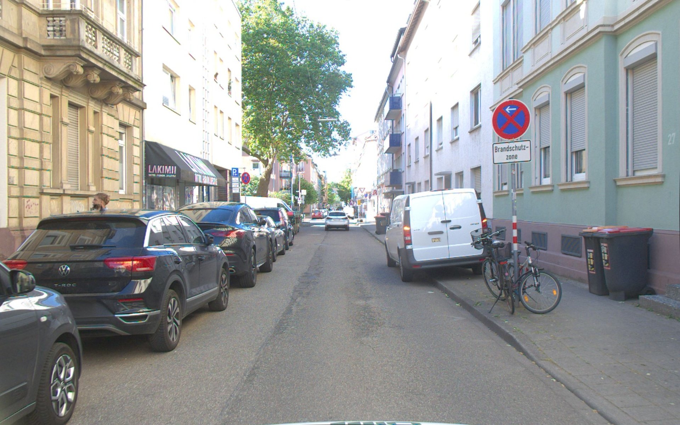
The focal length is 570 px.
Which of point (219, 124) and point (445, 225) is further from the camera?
point (219, 124)

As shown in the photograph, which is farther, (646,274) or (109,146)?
(109,146)

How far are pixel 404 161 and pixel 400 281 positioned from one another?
29778 mm

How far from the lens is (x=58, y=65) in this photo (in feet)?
40.0

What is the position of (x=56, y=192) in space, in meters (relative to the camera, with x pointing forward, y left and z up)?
(12.87, 6.50, 0.36)

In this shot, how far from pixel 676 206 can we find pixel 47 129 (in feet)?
40.2

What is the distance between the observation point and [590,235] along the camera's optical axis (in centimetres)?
947

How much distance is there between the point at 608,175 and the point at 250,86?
46022 millimetres

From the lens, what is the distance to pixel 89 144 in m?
14.7

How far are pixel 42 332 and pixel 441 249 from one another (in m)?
9.11

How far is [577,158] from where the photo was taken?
11881mm

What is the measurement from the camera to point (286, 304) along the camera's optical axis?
30.4 feet

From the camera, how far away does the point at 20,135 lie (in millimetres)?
11763

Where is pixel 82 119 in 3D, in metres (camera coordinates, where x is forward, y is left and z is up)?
(14.67, 6.74, 2.20)

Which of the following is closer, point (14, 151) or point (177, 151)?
point (14, 151)

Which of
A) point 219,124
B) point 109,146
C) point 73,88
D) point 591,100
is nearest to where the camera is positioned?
point 591,100

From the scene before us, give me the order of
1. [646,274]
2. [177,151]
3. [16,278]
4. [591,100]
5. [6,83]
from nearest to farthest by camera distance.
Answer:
[16,278] < [646,274] < [591,100] < [6,83] < [177,151]

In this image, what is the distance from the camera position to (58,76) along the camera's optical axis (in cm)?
1255

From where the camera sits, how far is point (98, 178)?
1553 centimetres

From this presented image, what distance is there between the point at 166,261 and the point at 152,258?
284 millimetres

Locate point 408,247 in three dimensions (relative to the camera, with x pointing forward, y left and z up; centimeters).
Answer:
(1182, -129, -74)

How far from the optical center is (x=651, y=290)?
8.52 metres

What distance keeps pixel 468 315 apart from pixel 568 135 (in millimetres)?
5301
